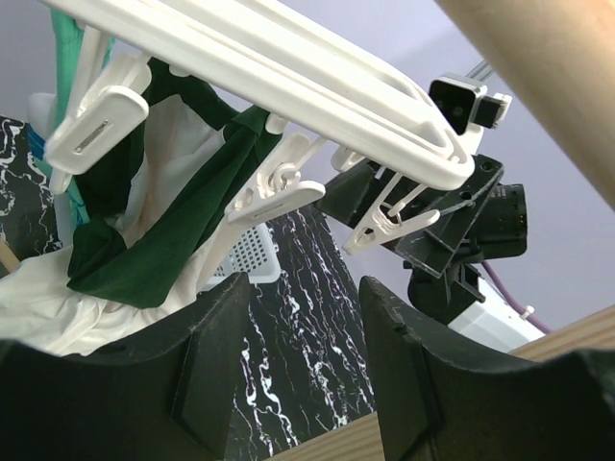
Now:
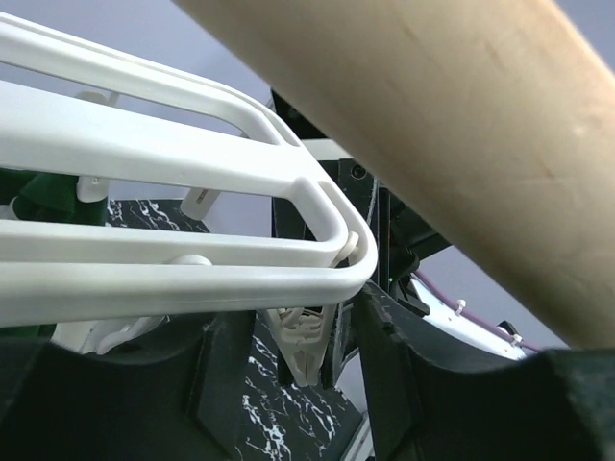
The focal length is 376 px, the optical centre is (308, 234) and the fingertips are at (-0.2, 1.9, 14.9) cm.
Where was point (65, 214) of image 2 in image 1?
[255, 135]
